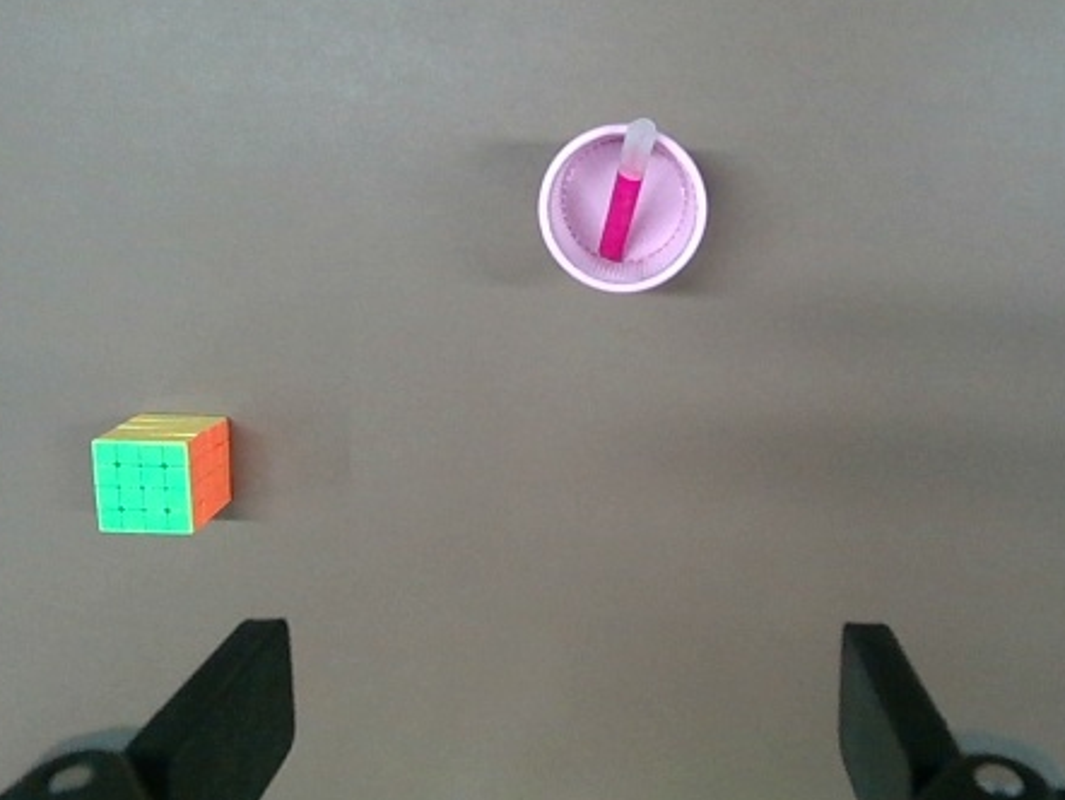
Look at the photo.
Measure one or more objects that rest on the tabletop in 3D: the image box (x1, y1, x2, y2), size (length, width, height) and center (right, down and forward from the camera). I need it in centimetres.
rubik's cube: [92, 414, 231, 535]; [6.9, 6.6, 5.5]; [-23.4, 4.2, 63.6] cm

